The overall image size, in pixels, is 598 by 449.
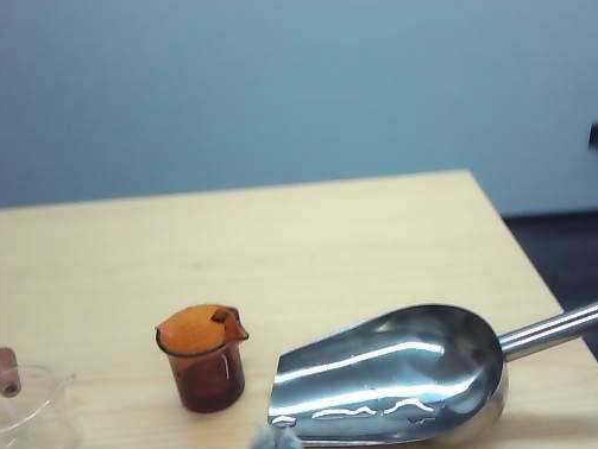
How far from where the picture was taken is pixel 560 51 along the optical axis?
65.90 inches

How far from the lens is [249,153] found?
5.771 feet

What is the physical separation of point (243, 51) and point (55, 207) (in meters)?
0.990

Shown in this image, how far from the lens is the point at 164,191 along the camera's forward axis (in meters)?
1.815

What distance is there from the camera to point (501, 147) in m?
1.818

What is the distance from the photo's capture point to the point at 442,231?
0.603 m

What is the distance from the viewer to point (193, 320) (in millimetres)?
422

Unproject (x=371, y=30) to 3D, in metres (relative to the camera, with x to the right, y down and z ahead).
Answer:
(0.214, -0.572, 1.599)

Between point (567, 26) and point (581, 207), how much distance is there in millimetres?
657

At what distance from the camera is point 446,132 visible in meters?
1.774

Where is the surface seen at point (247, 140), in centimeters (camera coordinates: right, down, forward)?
(-16.2, -26.6, 173.6)

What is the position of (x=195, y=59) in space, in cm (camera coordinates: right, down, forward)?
(-30.0, -48.0, 161.1)

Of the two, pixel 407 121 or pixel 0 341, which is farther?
pixel 407 121

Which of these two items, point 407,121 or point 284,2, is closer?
point 284,2

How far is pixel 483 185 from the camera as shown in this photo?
187.8 cm

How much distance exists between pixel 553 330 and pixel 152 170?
1575mm

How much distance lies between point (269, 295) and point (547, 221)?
175.7cm

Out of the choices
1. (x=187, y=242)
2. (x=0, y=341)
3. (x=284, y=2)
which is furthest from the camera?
(x=284, y=2)

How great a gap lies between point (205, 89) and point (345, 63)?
16.90 inches

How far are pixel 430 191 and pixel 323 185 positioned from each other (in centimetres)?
14.5

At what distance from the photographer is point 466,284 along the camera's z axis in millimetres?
510

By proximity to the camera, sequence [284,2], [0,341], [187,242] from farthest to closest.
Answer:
[284,2] > [187,242] > [0,341]

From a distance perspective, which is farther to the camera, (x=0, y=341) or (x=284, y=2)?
(x=284, y=2)
